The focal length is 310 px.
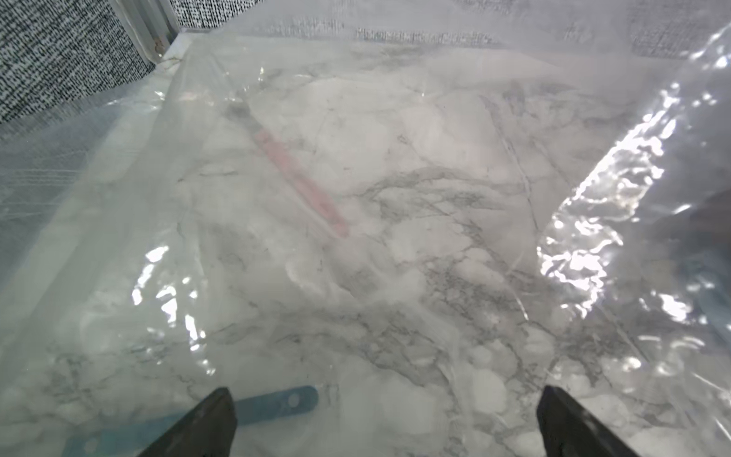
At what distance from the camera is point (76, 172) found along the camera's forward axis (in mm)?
240

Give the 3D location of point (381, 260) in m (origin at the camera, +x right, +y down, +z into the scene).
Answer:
(0.012, 0.020, 0.207)

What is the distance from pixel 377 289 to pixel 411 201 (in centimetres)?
7.1

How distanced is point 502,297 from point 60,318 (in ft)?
0.852

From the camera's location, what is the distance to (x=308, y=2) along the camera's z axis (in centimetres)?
35.3

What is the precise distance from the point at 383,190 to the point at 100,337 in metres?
0.190

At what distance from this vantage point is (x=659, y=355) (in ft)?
0.579

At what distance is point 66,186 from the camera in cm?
23.3

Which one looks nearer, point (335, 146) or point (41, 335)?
point (41, 335)

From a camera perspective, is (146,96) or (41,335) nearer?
(41,335)

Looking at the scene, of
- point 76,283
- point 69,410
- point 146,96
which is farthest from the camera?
point 146,96

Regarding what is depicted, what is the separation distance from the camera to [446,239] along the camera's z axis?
0.216 meters

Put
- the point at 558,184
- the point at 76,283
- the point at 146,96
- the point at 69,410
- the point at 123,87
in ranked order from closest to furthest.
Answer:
the point at 69,410, the point at 76,283, the point at 558,184, the point at 146,96, the point at 123,87

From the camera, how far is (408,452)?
154mm

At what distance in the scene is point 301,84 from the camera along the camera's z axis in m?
0.298

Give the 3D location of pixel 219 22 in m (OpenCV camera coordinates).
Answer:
(-0.171, -0.227, 0.370)

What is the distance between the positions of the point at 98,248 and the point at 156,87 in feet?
0.516

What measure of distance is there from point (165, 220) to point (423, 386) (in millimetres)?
195

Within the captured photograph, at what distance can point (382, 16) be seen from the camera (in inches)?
14.16

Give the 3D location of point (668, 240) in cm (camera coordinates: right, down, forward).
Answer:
(22.2, 0.8, 21.6)

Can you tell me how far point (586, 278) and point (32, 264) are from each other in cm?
35.3

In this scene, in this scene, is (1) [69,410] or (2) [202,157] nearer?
(1) [69,410]

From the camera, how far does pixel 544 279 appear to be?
0.201m
